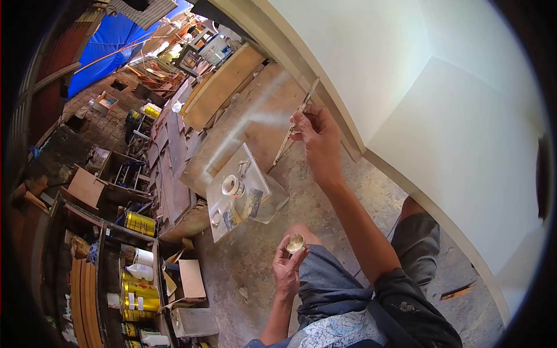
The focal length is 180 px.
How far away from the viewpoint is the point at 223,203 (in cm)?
89.6

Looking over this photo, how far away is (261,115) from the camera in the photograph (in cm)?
113.8

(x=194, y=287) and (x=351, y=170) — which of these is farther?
(x=194, y=287)

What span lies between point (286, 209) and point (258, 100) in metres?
0.73

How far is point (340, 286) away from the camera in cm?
45.6

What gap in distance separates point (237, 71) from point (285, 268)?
1206 mm

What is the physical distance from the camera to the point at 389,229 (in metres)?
0.64

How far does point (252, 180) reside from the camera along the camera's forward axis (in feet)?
2.67

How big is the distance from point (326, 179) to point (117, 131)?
15.658 feet

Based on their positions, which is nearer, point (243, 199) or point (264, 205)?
point (243, 199)

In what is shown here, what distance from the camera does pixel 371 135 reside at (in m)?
0.43

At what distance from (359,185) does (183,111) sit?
4.046 feet

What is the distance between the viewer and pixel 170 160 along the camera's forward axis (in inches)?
69.62

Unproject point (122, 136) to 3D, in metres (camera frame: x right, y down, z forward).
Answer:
(-3.432, -0.890, 2.680)

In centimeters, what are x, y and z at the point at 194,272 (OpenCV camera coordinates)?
(-71.3, 81.0, 123.2)

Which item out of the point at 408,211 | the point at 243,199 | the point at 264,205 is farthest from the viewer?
the point at 264,205

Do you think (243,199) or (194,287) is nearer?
(243,199)

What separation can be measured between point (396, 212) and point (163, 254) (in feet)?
7.23

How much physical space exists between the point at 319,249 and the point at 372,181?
440 mm

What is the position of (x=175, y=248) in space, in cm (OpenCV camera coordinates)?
(-112.5, 78.1, 158.1)

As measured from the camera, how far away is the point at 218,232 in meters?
0.83

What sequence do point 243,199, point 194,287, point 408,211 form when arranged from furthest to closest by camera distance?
point 194,287
point 243,199
point 408,211

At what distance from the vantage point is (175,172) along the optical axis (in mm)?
1618
